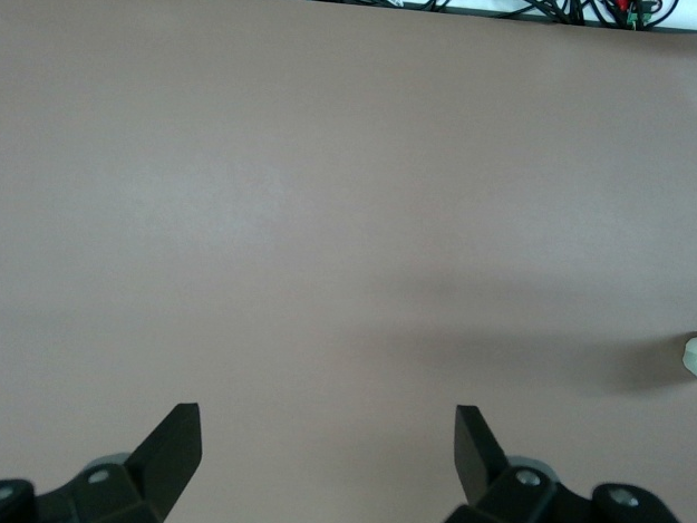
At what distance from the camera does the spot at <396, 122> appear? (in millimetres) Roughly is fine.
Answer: 615 mm.
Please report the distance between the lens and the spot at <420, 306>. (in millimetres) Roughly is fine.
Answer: 628 mm.
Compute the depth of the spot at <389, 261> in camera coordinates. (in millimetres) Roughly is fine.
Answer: 625 mm.
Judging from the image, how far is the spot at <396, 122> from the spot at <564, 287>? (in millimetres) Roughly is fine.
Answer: 343 mm.
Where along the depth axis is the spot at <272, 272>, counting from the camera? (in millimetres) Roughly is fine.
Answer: 626 mm.
